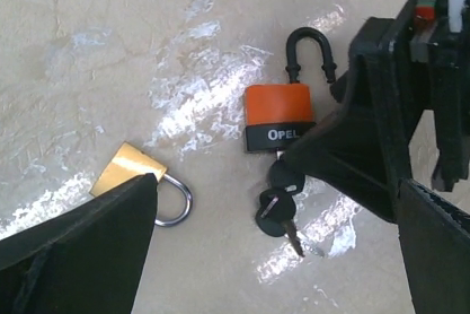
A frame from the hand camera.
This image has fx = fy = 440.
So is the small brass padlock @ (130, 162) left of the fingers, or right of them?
left
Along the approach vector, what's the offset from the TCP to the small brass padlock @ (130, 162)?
roughly 73 mm
